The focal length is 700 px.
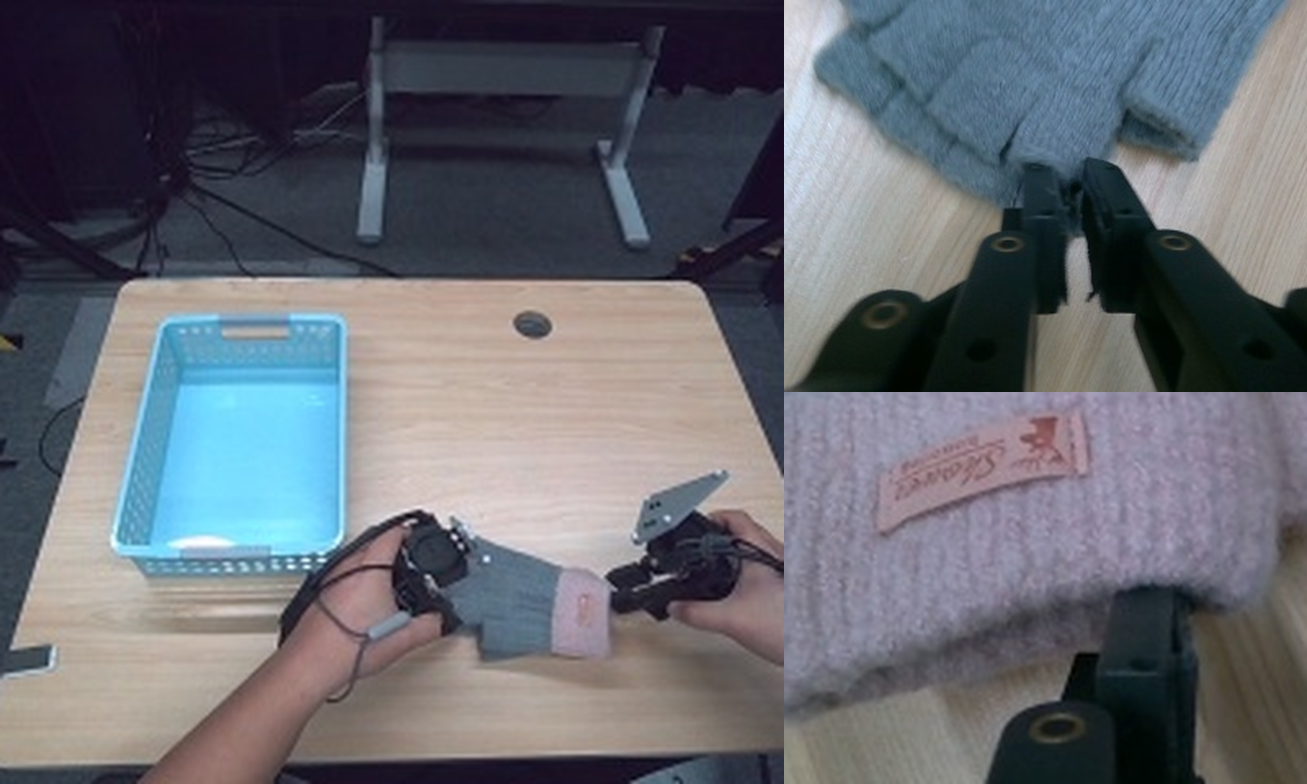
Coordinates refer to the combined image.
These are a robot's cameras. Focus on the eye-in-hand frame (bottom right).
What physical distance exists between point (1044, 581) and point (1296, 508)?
0.050 meters

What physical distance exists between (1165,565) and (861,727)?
0.080 meters

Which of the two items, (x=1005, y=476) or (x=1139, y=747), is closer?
(x=1139, y=747)

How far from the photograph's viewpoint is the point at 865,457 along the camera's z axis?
11.4 centimetres

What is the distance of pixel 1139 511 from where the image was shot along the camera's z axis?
3.54 inches

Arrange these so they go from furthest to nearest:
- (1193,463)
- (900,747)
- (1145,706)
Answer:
(900,747) → (1193,463) → (1145,706)

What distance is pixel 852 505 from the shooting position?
11.2 cm

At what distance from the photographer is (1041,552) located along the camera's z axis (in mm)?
98

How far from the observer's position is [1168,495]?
9.3cm

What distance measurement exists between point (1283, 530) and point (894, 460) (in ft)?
0.219

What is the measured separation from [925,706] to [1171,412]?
2.83 inches

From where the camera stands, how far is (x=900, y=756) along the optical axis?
137 mm

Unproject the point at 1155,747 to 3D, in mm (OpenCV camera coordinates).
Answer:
(11, 16, 70)

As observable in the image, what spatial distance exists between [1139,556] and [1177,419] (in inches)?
1.15

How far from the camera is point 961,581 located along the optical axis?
0.102 m

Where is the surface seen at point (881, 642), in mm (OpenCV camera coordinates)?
(-22, 8, 105)

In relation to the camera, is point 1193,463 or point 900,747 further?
point 900,747

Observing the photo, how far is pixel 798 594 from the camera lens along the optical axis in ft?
0.365

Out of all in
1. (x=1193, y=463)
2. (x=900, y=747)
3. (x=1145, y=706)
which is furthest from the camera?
(x=900, y=747)

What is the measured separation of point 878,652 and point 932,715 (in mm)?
34

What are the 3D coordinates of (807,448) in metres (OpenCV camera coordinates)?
(-0.036, -0.022, 0.119)

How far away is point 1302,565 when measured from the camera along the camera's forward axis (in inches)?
4.70

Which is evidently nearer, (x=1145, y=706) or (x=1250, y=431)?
(x=1145, y=706)
